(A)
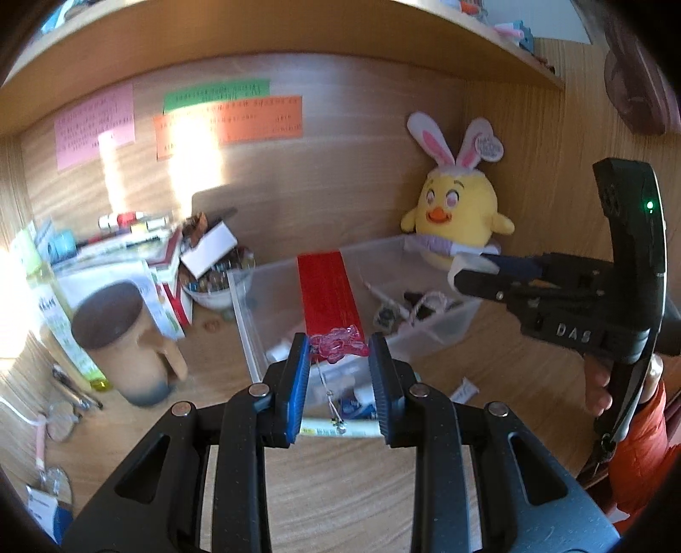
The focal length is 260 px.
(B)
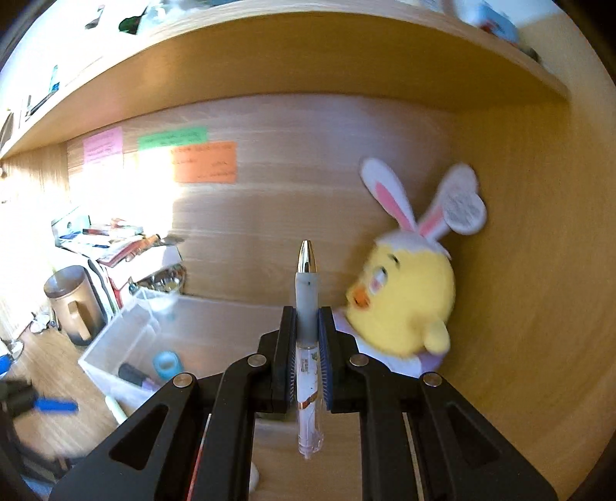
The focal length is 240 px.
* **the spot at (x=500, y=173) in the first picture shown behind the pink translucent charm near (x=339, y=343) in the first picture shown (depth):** 0.243 m
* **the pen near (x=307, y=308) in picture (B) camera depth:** 0.109 m
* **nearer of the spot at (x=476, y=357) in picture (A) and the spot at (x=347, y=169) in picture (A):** the spot at (x=476, y=357) in picture (A)
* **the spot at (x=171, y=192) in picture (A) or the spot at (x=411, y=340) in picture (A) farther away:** the spot at (x=171, y=192) in picture (A)
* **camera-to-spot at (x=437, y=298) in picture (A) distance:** 0.300 m
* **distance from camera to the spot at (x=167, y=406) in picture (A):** 0.212 m
